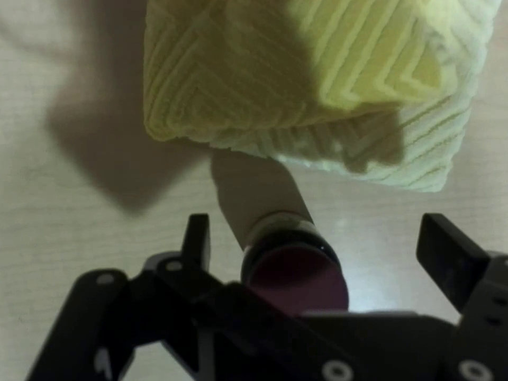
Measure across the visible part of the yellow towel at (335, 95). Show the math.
True size: about 17.5 cm
Edges: (144, 95), (473, 95)
Apparent size = 473 - 144 = 329 px
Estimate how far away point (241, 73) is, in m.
0.19
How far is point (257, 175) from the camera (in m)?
0.24
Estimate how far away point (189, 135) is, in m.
0.22
